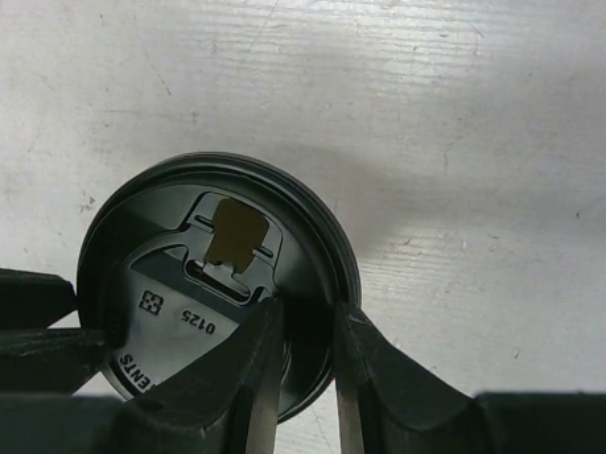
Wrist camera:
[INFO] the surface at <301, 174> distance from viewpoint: 24.1 centimetres
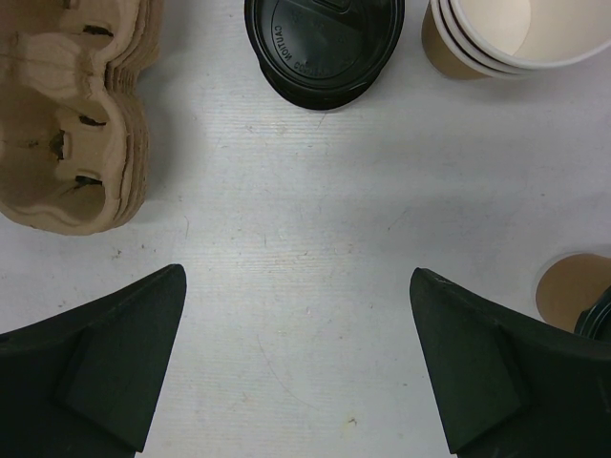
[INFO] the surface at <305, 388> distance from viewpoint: 34.4 centimetres
